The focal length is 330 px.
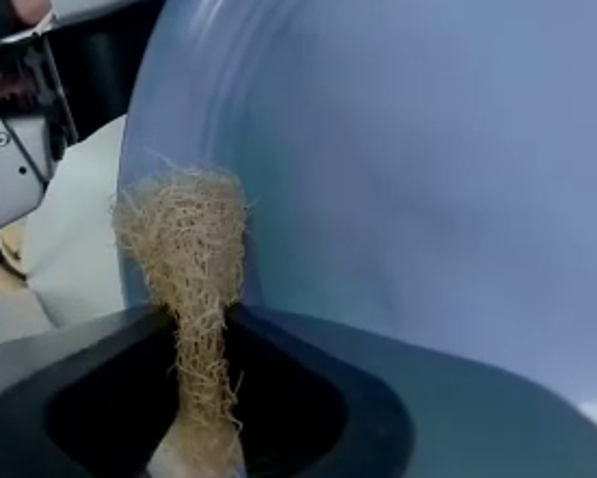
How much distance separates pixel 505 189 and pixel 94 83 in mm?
159

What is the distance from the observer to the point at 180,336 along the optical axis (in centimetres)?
10.1

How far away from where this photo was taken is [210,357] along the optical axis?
105mm

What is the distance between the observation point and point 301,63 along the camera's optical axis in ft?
0.36

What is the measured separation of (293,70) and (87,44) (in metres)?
0.09

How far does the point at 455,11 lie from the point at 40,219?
0.34 m

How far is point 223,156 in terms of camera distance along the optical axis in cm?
12.7

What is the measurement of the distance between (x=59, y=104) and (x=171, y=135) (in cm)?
5.6

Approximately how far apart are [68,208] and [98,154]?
2.41 inches

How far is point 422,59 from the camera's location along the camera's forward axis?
92 millimetres

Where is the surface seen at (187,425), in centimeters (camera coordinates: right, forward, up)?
(-3.5, 11.1, -6.8)

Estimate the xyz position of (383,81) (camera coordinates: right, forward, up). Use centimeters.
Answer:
(2.9, 9.8, 4.8)

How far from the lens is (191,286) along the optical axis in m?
0.10

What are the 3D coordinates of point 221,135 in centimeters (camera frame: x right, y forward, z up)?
(-3.0, 12.5, 4.1)

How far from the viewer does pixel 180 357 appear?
0.10 m

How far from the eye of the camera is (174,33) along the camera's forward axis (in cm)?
10.1

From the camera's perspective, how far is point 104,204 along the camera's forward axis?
186mm

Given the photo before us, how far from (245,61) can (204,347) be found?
104mm
